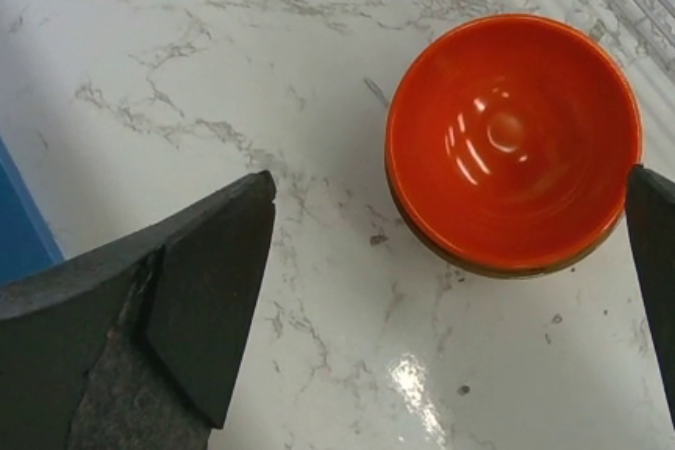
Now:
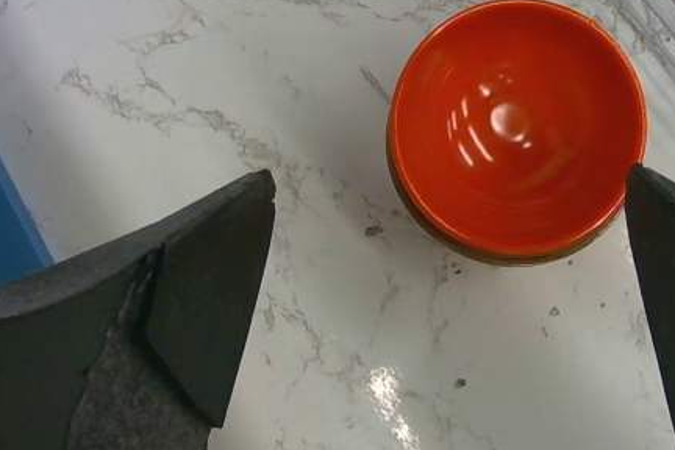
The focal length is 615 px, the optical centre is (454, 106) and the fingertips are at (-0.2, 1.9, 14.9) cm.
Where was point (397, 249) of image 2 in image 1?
[402, 257]
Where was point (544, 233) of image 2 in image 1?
[542, 246]
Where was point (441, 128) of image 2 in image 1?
[438, 141]
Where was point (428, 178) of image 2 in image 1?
[424, 190]
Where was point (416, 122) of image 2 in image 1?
[413, 134]
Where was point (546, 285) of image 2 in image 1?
[548, 292]
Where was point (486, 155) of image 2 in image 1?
[483, 168]
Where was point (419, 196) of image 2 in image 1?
[414, 208]
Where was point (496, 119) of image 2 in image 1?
[492, 133]
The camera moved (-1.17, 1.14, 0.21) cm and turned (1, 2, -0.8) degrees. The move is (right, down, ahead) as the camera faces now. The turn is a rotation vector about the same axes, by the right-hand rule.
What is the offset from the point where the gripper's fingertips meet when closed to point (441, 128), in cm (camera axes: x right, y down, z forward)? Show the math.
Match in image 1: (438, 141)
Lens distortion: small
Without the rotation = (438, 141) rotated by (-1, -2, 0.8) degrees = (416, 151)
Disparity in x = 416 - 441 = -25 px
Pixels from centre = 416 - 454 = -38 px
Depth = (focal length * move right - pixels from centre * move ahead) / disparity = (615 * (-1.17) - (-38) * 0.21) / (-25) = (-719.55 - (-7.98)) / (-25) = -711.57 / (-25) = 28.5 cm
Right of the camera = (x - centre x) * depth / focal length = (441 - 454) * 28.5 / 615 = -0.6 cm
Down from the camera = (y - centre y) * depth / focal length = (128 - 106) * 28.5 / 615 = 1.0 cm
From the fingertips = (right, down, depth) - fingertips = (-0.6, 1.0, 28.5) - (-0.2, 1.9, 14.9) = (-0.4, -0.9, 13.6) cm
If I closed now, would that point be between the fingertips? no
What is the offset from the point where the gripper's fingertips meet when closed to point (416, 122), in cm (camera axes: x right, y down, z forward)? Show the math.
Match in image 1: (413, 134)
Lens distortion: small
Without the rotation = (413, 134) rotated by (-1, -2, 0.8) degrees = (391, 144)
Disparity in x = 391 - 416 = -25 px
Pixels from centre = 391 - 454 = -63 px
Depth = (focal length * move right - pixels from centre * move ahead) / disparity = (615 * (-1.17) - (-63) * 0.21) / (-25) = (-719.55 - (-13.23)) / (-25) = -706.32 / (-25) = 28.3 cm
Right of the camera = (x - centre x) * depth / focal length = (416 - 454) * 28.3 / 615 = -1.7 cm
Down from the camera = (y - centre y) * depth / focal length = (122 - 106) * 28.3 / 615 = 0.7 cm
From the fingertips = (right, down, depth) - fingertips = (-1.7, 0.7, 28.3) - (-0.2, 1.9, 14.9) = (-1.5, -1.2, 13.4) cm
If I closed now, would that point be between the fingertips? no
